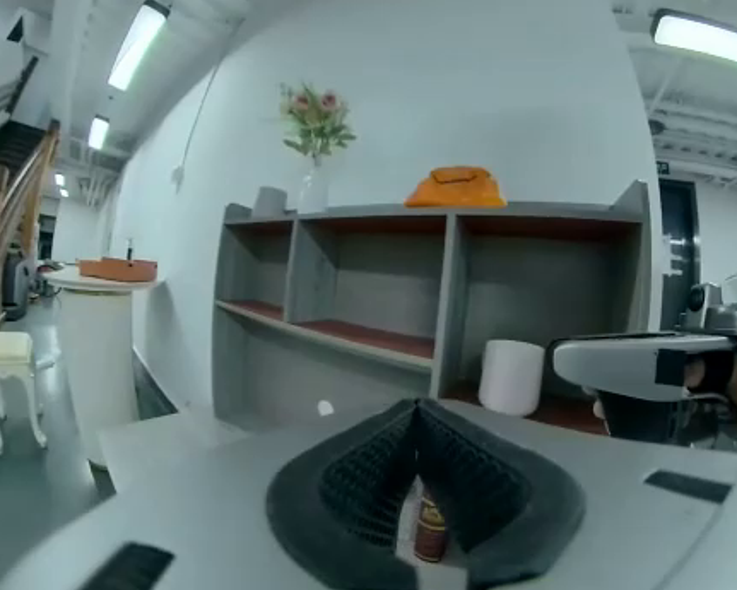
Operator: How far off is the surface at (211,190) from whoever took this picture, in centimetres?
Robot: 103.7 cm
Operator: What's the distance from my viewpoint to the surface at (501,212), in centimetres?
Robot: 29.2 cm
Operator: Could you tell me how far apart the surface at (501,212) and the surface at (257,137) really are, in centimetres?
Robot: 96.0 cm
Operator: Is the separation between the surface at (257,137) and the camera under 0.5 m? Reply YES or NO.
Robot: NO
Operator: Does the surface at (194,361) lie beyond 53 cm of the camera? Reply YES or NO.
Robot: YES
